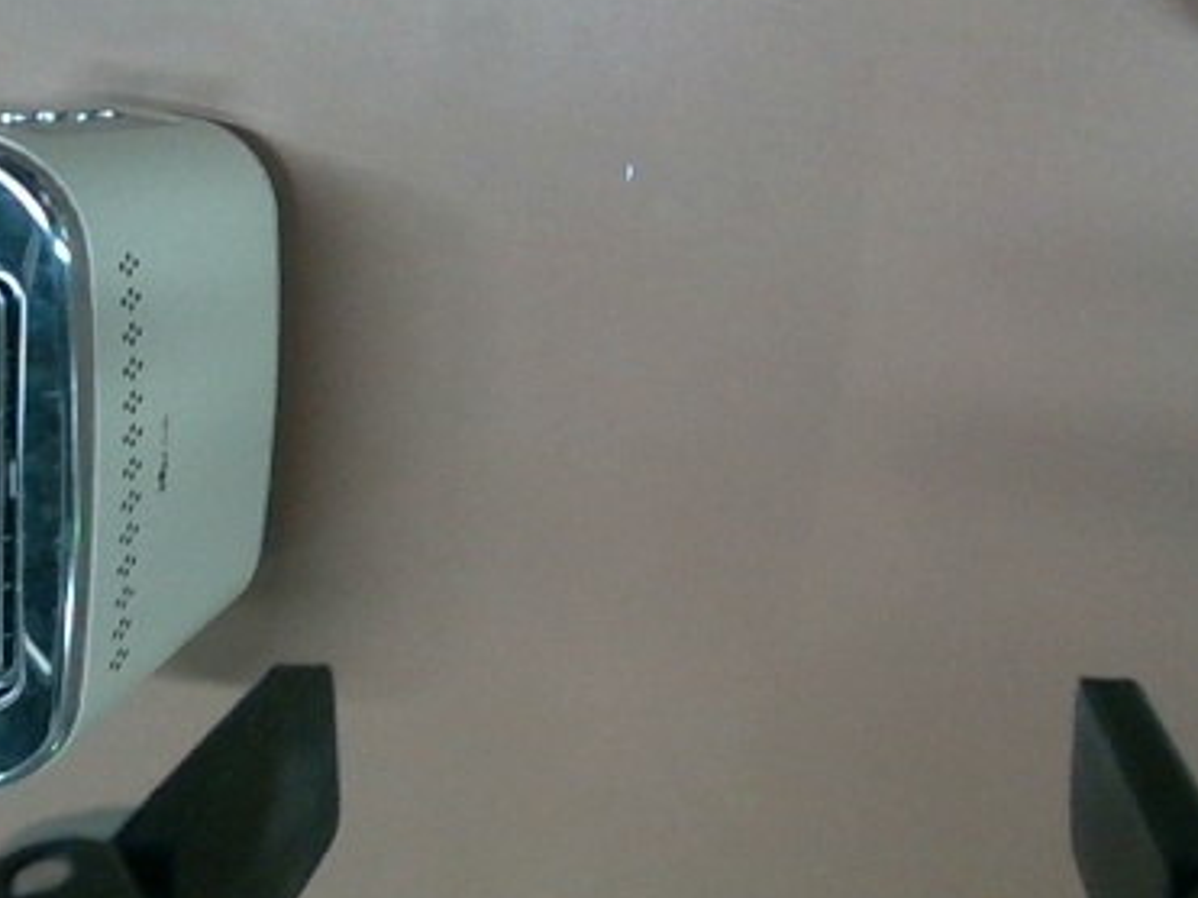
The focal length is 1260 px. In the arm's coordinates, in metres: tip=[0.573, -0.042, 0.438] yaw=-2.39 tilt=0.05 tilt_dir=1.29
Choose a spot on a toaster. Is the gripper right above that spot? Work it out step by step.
Toaster: at (46, 282)
Spot straight below the gripper: (801, 298)
Error right in the image ≈ -0.257 m
Error up in the image ≈ 0.034 m
Image right, in the arm's axes = (cos(yaw), sin(yaw)) = (cos(-2.39), sin(-2.39)) = (-0.731, -0.683)
Image up, in the arm's axes = (-sin(yaw), cos(yaw)) = (0.683, -0.731)
Move = error right × image right + error up × image up = -0.257 × (-0.731, -0.683) + 0.034 × (0.683, -0.731) = (0.211, 0.151) m
New position = tip + move = (0.573, -0.042) + (0.211, 0.151) = (0.784, 0.109) m
Distance to move = √(0.211² + 0.151²) = 0.259 m
Lined up (within 0.02 m)? 0.259 ≥ 0.02, so no
